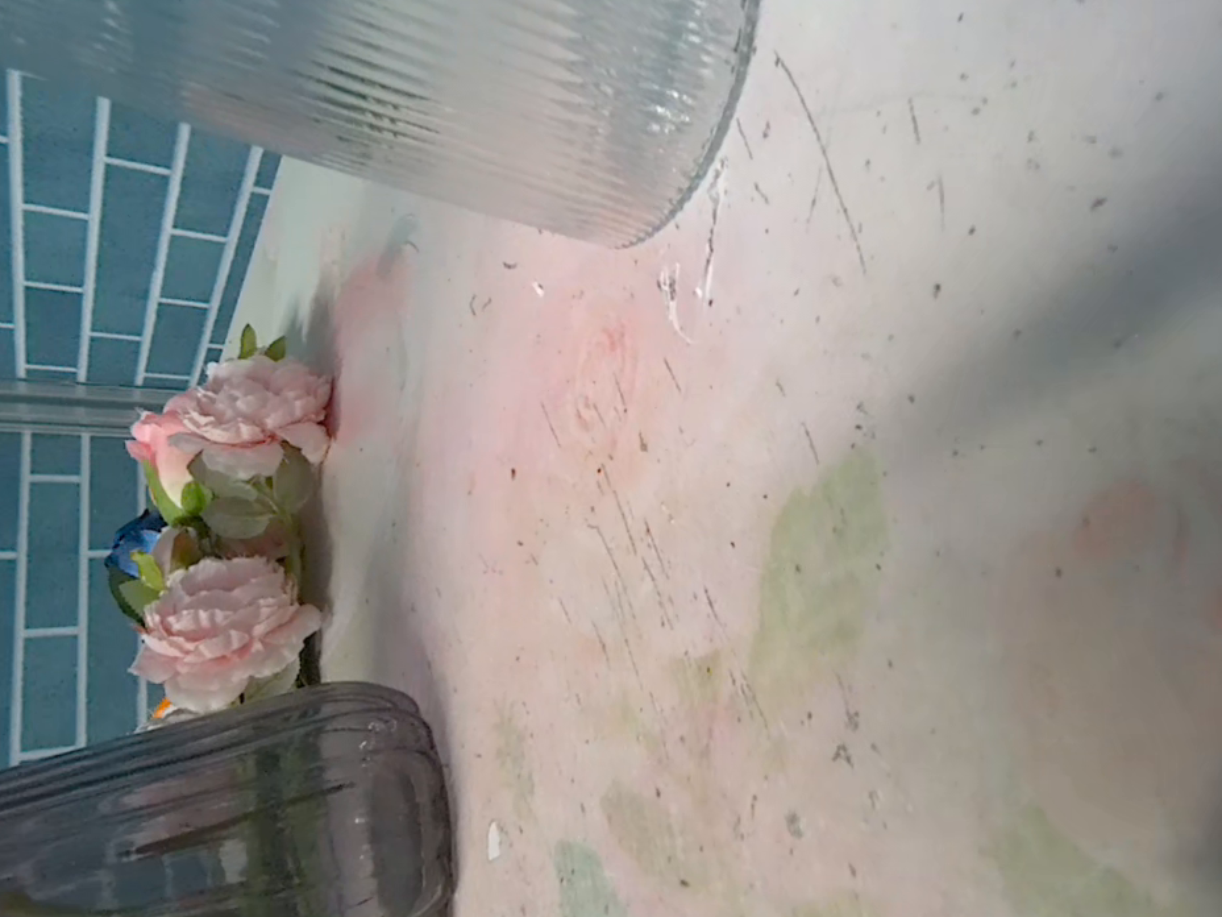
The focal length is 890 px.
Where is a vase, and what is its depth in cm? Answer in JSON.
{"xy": [194, 880], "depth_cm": 27.4}
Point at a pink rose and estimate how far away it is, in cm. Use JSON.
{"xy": [228, 424], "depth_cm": 41.5}
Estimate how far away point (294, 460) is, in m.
0.436
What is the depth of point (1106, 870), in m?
0.117
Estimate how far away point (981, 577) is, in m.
0.134
